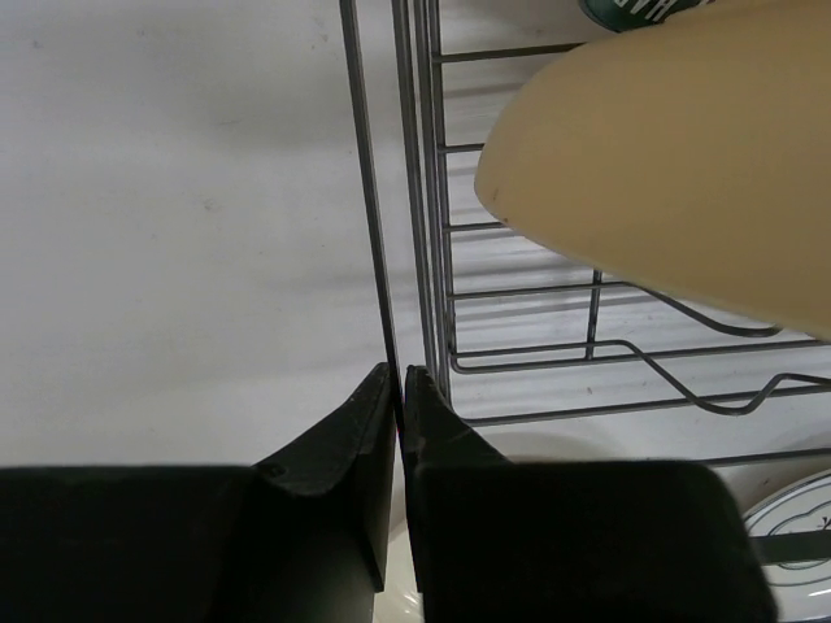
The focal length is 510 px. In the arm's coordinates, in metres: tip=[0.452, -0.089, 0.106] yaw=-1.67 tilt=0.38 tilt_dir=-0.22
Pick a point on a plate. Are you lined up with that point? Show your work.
Plate: pixel (800, 506)
Spot straight below the gripper: (395, 255)
Error right in the picture ≈ 0.252 m
Error up in the picture ≈ -0.175 m
Picture right, in the arm's axes = (cos(yaw), sin(yaw)) = (cos(-1.67), sin(-1.67)) = (-0.099, -0.995)
Picture up, in the arm's axes = (-sin(yaw), cos(yaw)) = (0.995, -0.099)
Move = error right * picture right + error up * picture up = 0.252 * (-0.099, -0.995) + (-0.175) * (0.995, -0.099) = (-0.199, -0.233) m
Goal = tip + move = (0.452, -0.089) + (-0.199, -0.233) = (0.253, -0.322) m
Distance to move = sqrt((-0.199)^2 + (-0.233)^2) = 0.306 m
Lined up (within 0.02 m)? 0.306 >= 0.02, so no
